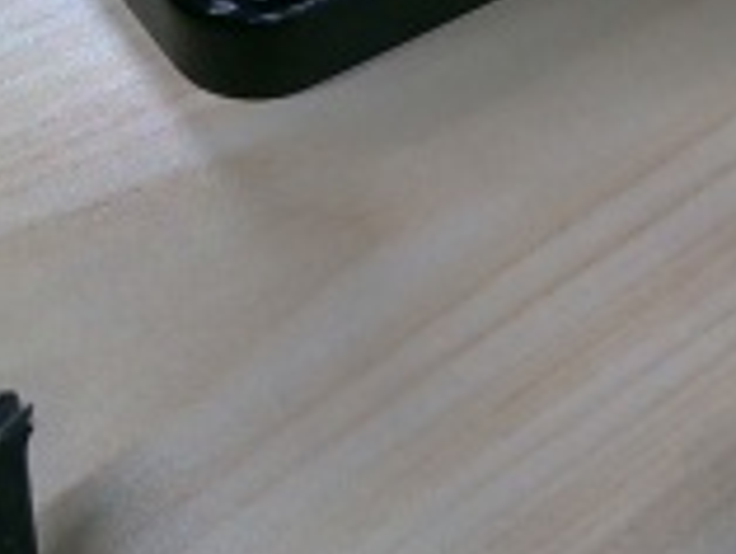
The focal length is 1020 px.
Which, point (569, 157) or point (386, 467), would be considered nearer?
point (386, 467)

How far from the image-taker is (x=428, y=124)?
0.13 m

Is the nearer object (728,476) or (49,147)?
(728,476)

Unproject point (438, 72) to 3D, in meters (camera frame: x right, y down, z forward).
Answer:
(0.009, -0.027, 0.139)

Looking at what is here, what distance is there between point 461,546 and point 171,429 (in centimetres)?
3.4

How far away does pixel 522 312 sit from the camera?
11.9 cm

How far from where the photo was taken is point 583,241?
124 mm

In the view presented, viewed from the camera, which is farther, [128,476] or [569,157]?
[569,157]

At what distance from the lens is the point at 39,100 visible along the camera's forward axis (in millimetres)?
137

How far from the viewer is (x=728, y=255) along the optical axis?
0.405 ft

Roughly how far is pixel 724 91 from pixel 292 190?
0.06 metres

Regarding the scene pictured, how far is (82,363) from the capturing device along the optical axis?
0.12 metres

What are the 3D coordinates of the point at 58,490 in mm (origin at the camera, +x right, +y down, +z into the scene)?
(-33, 23, 106)

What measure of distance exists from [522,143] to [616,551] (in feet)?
0.18

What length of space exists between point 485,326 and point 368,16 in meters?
0.04

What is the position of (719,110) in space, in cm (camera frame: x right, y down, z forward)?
(4.6, -2.1, 13.6)

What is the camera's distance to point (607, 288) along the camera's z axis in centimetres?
12.1

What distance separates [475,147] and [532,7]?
0.087 feet

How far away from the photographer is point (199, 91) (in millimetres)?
137

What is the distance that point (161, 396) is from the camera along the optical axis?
0.369 feet

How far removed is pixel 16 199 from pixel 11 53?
0.99 inches
